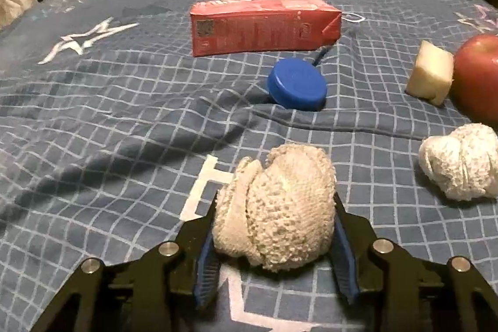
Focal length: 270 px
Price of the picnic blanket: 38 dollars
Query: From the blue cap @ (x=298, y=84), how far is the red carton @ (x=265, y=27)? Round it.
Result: 7 centimeters
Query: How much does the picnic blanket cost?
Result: The picnic blanket costs 38 dollars.
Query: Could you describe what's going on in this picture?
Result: A dark two-fingered gripper is closed around, or poised at, a bundled piece of off-white textured cloth. It is over a blue fabric with a white grid pattern and star shapes. Other items are scattered around, including a second white bundle, a red carton, a blue round object, a pale block and a red fruit.
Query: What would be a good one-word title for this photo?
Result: Grasp
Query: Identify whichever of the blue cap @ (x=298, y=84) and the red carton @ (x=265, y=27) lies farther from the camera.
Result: the red carton
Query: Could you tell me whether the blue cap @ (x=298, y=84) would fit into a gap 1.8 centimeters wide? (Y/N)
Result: N.
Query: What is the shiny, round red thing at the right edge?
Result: It looks like a red apple, partly cut off by the edge of the photo.
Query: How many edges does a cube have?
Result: Twelve edges
